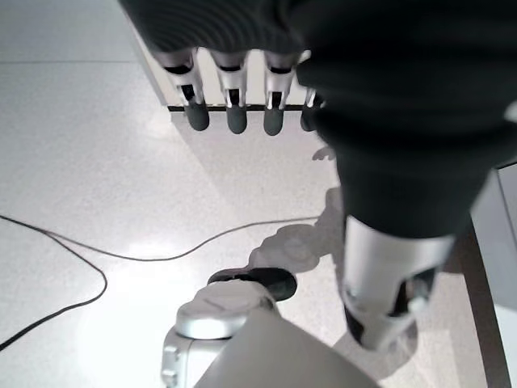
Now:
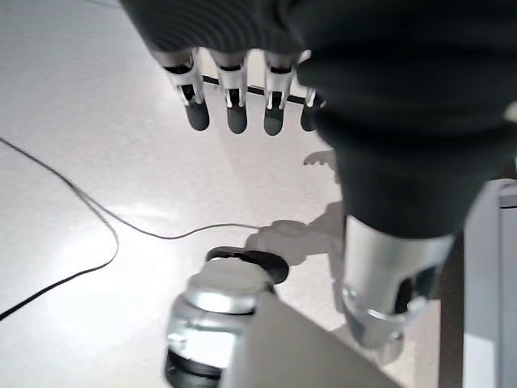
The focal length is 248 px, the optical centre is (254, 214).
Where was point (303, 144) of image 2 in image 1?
[283, 150]
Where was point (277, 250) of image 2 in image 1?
[280, 264]
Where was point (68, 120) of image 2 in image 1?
[48, 178]
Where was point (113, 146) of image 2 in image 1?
[95, 194]
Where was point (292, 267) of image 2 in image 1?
[298, 277]
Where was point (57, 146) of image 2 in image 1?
[42, 206]
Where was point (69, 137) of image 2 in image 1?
[51, 195]
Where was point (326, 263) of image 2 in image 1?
[334, 266]
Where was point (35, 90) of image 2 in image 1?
[13, 157]
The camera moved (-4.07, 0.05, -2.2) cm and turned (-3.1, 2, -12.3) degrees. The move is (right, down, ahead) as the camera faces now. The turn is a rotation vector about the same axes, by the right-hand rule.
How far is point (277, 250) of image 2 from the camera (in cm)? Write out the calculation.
Match in image 1: (280, 264)
Lens distortion: small
Corrected for the turn = (280, 264) rotated by (3.1, -2, 12.3) degrees = (261, 254)
Disparity in x = 261 - 277 = -16 px
Pixels from centre = 261 - 254 = 7 px
Depth = (focal length × move right - pixels from centre × move ahead) / disparity = (248 × (-4.07) - 7 × (-2.2)) / (-16) = (-1009.36 - (-15.4)) / (-16) = -993.96 / (-16) = 62.1 cm
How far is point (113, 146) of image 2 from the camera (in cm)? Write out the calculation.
Match in image 1: (95, 194)
Lens distortion: small
Corrected for the turn = (95, 194) rotated by (3.1, -2, 12.3) degrees = (91, 144)
Disparity in x = 91 - 113 = -22 px
Pixels from centre = 91 - 254 = -163 px
Depth = (focal length × move right - pixels from centre × move ahead) / disparity = (248 × (-4.07) - (-163) × (-2.2)) / (-22) = (-1009.36 - 358.6) / (-22) = -1367.96 / (-22) = 62.2 cm
